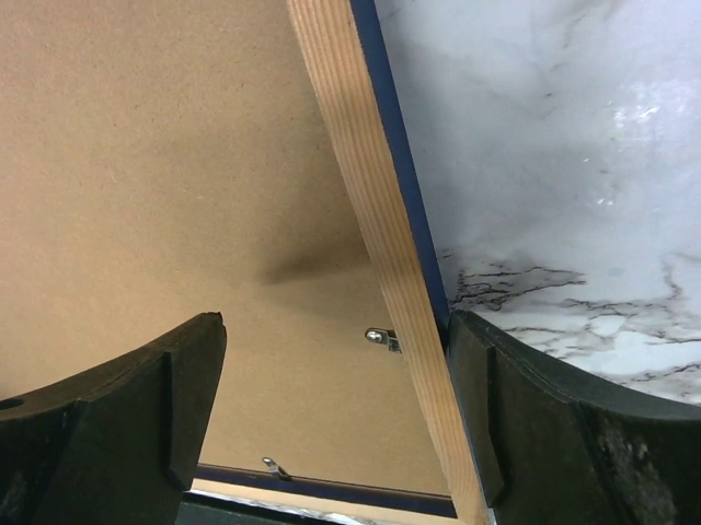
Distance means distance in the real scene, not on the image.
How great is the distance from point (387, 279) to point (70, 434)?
88mm

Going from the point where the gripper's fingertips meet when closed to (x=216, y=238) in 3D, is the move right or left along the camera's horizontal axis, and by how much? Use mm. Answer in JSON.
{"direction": "left", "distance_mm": 46}

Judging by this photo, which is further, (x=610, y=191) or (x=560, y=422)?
(x=610, y=191)

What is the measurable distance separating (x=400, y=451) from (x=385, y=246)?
0.121 m

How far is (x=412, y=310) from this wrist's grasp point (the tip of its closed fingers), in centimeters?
2.9

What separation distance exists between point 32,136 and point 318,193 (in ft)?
0.385

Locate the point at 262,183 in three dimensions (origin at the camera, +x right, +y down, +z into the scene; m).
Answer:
(-0.030, -0.027, 0.144)

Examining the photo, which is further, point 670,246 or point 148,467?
point 670,246

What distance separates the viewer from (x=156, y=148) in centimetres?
14.9

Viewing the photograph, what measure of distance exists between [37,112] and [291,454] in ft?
0.640

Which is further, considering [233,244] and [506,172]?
[233,244]

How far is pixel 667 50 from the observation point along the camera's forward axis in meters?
0.097

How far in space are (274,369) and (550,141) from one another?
14.4cm

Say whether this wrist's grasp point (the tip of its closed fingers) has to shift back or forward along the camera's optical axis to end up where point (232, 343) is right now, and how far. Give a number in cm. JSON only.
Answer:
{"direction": "forward", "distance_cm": 4.5}

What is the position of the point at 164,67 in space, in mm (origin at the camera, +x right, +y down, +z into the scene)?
(-58, -61, 132)

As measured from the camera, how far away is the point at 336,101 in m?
0.109

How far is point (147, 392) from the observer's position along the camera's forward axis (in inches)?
3.62

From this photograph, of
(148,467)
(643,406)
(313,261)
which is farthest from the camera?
(313,261)

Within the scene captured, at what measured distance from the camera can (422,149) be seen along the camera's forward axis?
12.7 cm

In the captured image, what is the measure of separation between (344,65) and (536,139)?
5.5 cm

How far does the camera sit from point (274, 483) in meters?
0.253

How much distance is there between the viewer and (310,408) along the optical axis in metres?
0.204

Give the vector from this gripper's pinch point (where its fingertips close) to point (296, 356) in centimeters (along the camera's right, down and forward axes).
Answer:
(-1.9, 2.0, 3.7)

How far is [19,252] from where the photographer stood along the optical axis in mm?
207

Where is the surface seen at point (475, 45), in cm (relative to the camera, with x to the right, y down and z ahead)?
(3.1, -5.6, 10.8)

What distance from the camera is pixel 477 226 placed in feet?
0.449

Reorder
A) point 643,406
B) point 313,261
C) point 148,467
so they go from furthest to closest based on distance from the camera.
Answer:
point 313,261
point 148,467
point 643,406
